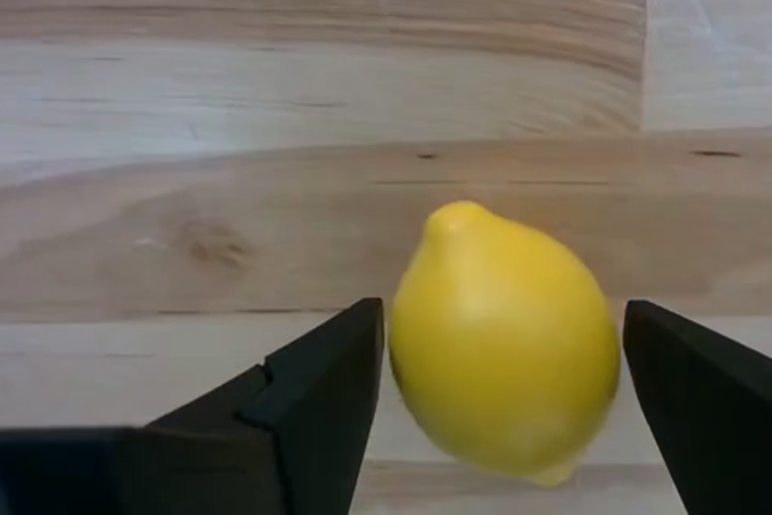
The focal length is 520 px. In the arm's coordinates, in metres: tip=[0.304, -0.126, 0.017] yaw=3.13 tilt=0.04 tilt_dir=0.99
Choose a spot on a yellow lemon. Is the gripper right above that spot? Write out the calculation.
Yellow lemon: at (502, 340)
Going straight down, the gripper lands at: (506, 321)
Offset right in the picture ≈ -0.001 m
Offset up in the picture ≈ 0.001 m
Picture right, in the arm's axes = (cos(yaw), sin(yaw)) = (cos(3.13), sin(3.13)) = (-1.000, 0.012)
Picture up, in the arm's axes = (-sin(yaw), cos(yaw)) = (-0.012, -1.000)
Move = offset right × picture right + offset up × picture up = -0.001 × (-1.000, 0.012) + 0.001 × (-0.012, -1.000) = (0.001, -0.001) m
New position = tip + move = (0.304, -0.126) + (0.001, -0.001) = (0.305, -0.127) m
Distance to move = √(0.001² + (-0.001)²) = 0.001 m
Lined up (within 0.02 m)? 0.001 < 0.02, so yes
